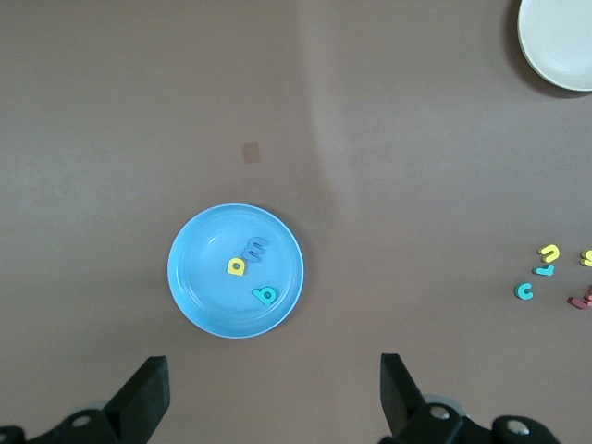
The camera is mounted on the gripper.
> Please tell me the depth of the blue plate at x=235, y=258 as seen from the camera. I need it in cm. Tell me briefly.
That's 53.3 centimetres.
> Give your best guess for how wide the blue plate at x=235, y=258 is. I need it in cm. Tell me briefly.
Best guess: 19.6 centimetres.
